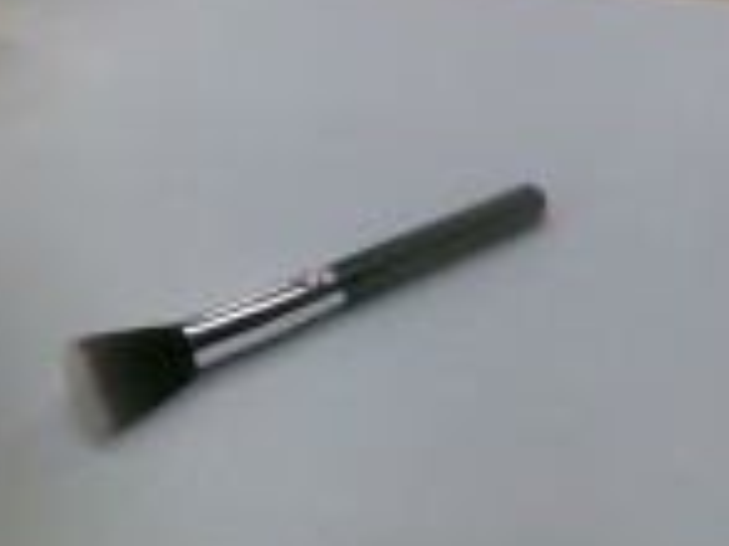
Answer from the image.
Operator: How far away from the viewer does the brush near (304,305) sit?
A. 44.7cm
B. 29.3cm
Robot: B
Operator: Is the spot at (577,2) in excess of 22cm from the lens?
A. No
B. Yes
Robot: B
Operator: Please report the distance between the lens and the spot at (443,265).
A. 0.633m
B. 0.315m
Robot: B
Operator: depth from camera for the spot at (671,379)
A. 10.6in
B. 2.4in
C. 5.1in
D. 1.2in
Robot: A
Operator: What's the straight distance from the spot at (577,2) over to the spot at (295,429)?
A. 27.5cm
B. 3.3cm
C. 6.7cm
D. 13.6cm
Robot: A
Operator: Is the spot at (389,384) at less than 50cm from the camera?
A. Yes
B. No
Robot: A
